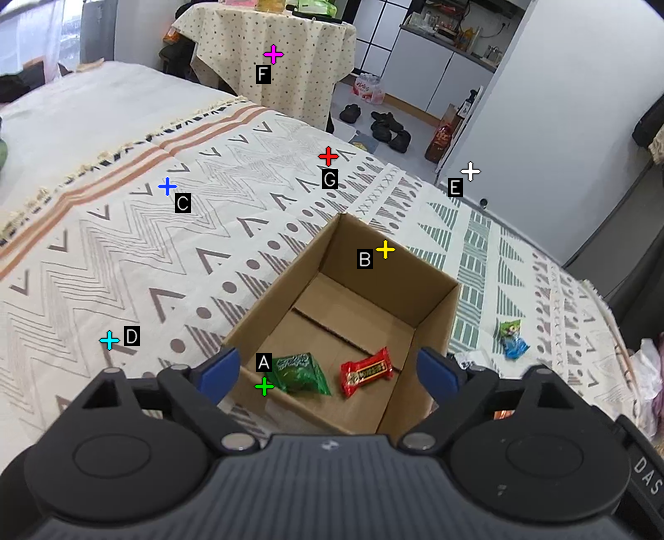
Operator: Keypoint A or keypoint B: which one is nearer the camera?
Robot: Keypoint A, I think.
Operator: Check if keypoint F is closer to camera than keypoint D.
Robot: no
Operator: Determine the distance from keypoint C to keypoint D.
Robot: 270 mm
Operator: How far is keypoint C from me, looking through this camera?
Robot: Keypoint C sits about 424 mm away.
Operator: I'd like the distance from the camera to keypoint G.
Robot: 613 mm, roughly.
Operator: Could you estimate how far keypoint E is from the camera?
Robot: It's 1436 mm away.
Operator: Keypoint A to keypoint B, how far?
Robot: Straight line: 196 mm.
